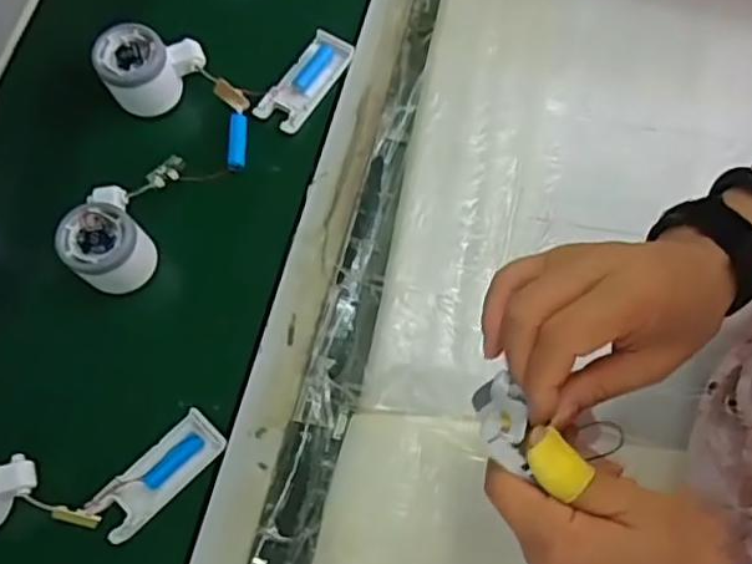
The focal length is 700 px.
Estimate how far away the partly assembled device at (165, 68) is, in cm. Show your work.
Opposite edges: (90, 52), (350, 63)
Actual size ≈ 22.5 cm
Apparent size = sqrt((350 - 90)^2 + (63 - 52)^2) = 260 px
Depth = focal length * actual size / apparent size = 700 * 22.5 / 260 = 60.6 cm
